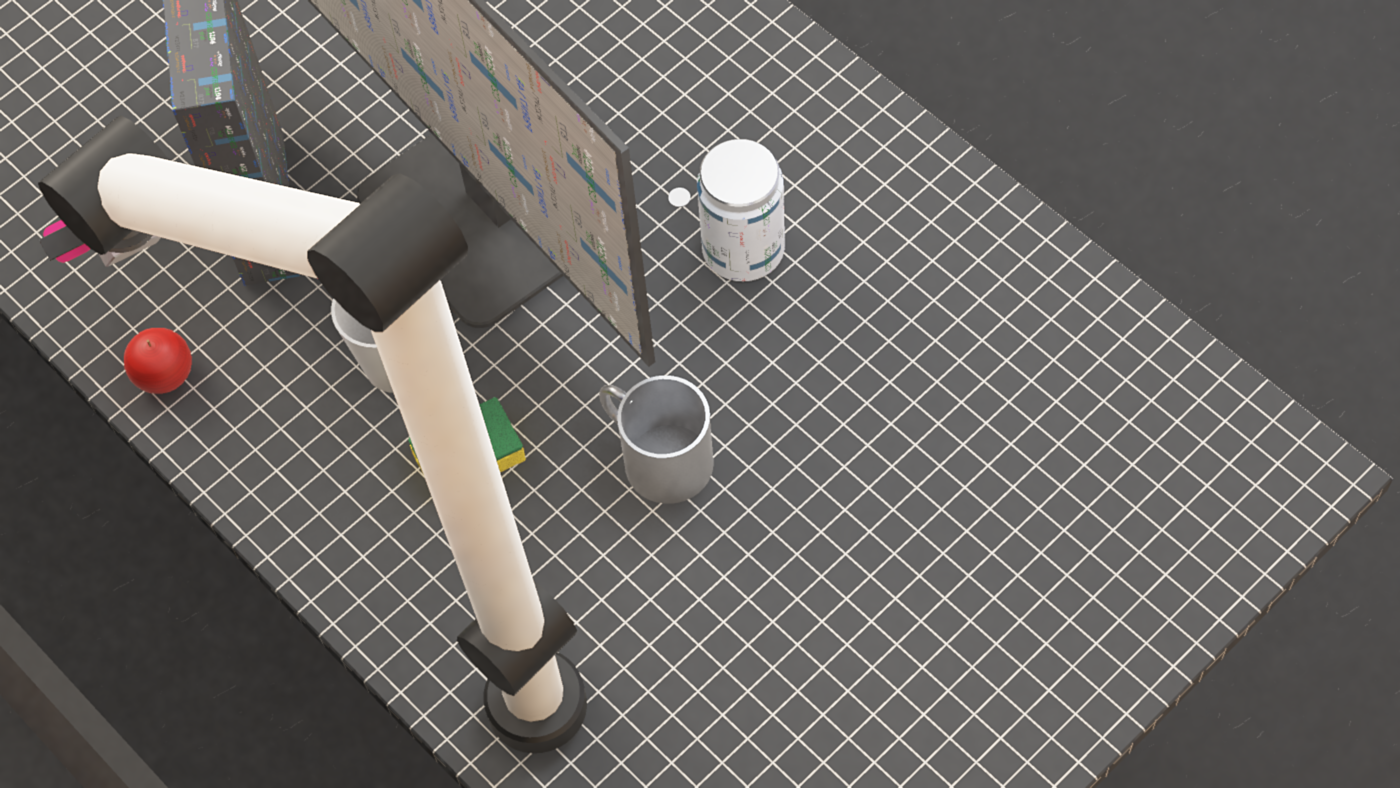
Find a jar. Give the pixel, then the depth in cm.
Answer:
(741, 210), 231.8 cm

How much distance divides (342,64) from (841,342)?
62.0 cm

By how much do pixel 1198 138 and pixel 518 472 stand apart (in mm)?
1406

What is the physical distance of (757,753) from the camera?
220.3 centimetres

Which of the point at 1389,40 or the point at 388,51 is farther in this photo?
the point at 1389,40

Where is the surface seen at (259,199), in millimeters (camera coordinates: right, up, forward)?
(-292, 129, 1625)

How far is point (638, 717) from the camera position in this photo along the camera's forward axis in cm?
222.4

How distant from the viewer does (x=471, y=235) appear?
2.46m

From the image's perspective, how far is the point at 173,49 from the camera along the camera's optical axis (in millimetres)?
2215

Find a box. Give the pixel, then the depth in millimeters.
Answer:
(224, 102), 2188 millimeters

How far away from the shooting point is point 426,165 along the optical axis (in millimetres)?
2503

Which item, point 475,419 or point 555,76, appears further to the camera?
point 555,76

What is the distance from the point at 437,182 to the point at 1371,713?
132.8 centimetres

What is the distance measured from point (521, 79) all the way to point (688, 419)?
42.0 centimetres

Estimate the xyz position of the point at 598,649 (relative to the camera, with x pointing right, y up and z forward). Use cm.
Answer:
(-9.3, -23.5, 225.7)

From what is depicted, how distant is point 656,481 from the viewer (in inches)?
89.89

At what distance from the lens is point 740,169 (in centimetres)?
232.9

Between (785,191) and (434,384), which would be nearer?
(434,384)

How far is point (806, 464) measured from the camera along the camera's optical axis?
2.34m
